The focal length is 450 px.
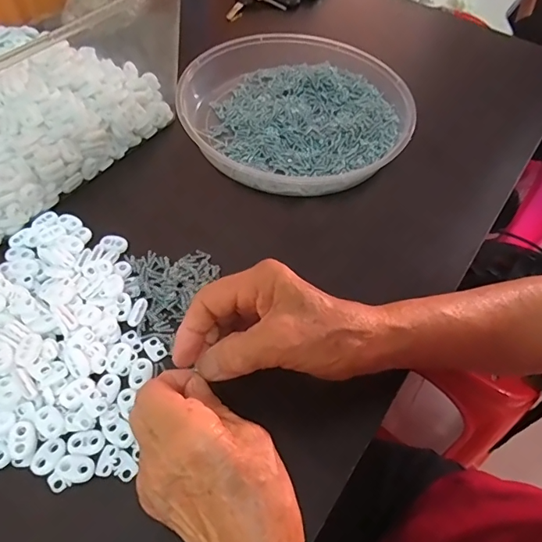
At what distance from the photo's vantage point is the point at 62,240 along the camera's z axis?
0.365 m

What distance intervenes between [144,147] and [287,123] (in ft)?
0.483

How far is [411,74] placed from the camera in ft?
2.146

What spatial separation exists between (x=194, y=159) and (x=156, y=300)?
0.556ft

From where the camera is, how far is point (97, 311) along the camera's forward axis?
0.325 m

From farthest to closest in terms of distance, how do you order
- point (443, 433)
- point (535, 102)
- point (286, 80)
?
point (443, 433) → point (535, 102) → point (286, 80)

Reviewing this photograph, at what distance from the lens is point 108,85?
1.433ft

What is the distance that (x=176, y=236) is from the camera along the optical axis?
39.2cm

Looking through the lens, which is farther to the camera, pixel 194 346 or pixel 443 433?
pixel 443 433

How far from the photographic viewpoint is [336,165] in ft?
1.424

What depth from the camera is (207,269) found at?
0.365 m

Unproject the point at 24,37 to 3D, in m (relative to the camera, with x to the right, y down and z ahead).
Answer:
(-0.286, -0.272, 0.525)

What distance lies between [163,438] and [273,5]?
0.617 m

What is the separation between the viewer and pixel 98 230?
383 millimetres

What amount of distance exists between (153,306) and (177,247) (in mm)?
62

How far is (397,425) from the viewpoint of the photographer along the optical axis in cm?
106.8

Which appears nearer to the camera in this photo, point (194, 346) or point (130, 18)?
point (194, 346)

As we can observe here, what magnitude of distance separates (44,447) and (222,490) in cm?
13.9

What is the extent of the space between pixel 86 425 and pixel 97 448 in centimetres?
1.6

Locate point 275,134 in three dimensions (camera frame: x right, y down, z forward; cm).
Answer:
(0.4, -13.8, 45.8)

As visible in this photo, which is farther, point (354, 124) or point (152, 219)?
point (354, 124)

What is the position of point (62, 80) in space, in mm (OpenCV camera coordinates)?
(-200, -182, 433)

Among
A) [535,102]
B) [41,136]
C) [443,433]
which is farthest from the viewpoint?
[443,433]
